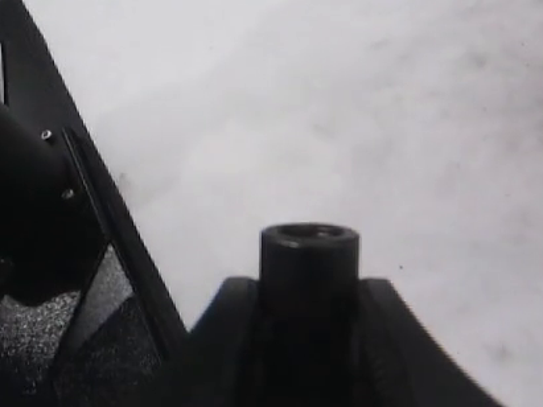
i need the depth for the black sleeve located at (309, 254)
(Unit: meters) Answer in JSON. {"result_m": 0.106}
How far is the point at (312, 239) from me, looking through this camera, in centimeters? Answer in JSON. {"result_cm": 10.8}
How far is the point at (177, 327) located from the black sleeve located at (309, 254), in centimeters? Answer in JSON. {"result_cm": 28.7}
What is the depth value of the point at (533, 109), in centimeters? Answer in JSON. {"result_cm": 35.7}
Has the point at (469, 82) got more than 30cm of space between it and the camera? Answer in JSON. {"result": true}
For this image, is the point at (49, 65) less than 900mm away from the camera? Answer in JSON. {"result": true}
